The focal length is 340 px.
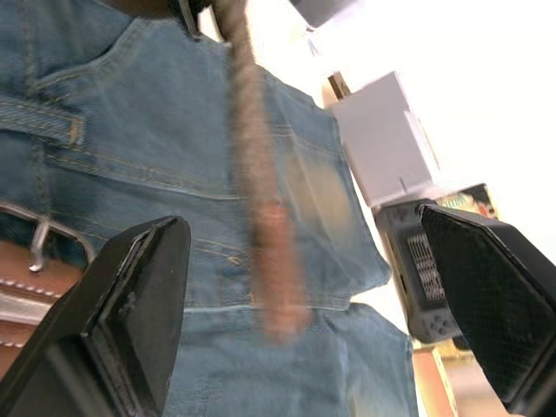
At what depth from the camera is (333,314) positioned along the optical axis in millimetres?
304

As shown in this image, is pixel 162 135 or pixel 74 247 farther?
pixel 162 135

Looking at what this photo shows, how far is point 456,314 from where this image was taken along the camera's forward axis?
0.086 meters

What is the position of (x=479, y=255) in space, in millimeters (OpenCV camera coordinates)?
(44, 10, 74)

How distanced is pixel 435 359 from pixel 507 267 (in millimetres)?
463

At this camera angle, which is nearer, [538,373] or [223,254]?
[538,373]

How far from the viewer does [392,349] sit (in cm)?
40.1

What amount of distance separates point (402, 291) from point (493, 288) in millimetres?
497

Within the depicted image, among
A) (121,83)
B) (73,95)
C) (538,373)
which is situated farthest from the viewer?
(121,83)

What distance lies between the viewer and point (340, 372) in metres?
0.289

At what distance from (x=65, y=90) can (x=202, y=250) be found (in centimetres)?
11.3

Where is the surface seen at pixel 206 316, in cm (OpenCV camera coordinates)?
(-4.0, 6.2, 19.7)

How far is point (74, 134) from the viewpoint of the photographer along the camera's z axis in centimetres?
16.8

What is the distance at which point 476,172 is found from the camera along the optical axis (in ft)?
1.840

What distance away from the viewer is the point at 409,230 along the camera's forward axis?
1.766 feet

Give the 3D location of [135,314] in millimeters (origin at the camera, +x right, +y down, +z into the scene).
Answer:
(-26, 20, 63)

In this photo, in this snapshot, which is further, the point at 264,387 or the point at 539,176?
the point at 539,176

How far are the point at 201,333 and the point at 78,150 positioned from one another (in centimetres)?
11.5

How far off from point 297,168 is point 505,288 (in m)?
0.322

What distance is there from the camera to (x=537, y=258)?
65mm

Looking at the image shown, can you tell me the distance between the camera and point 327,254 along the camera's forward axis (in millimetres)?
347

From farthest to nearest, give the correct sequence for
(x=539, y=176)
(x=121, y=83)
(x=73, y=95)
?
1. (x=539, y=176)
2. (x=121, y=83)
3. (x=73, y=95)
